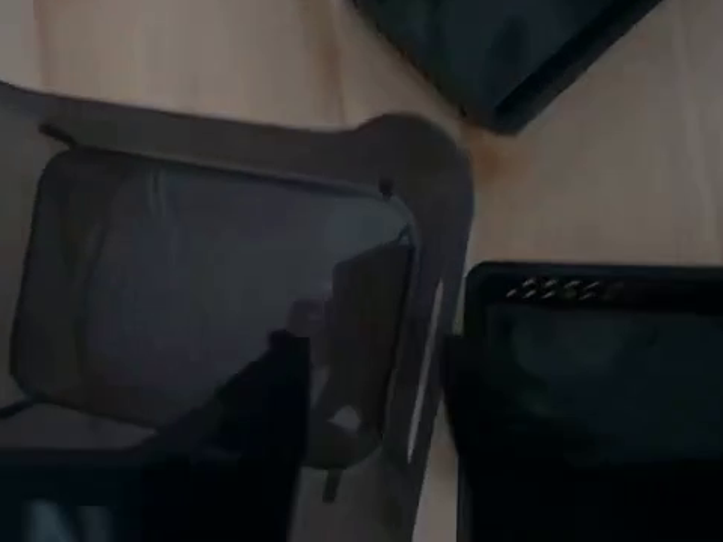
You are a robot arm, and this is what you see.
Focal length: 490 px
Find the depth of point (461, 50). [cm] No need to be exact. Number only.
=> 20
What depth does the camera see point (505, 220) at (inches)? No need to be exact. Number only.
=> 8
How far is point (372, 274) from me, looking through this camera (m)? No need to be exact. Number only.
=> 0.21
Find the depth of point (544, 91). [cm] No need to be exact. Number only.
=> 19
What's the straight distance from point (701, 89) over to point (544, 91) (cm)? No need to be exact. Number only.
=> 6
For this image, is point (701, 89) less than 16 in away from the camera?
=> Yep.
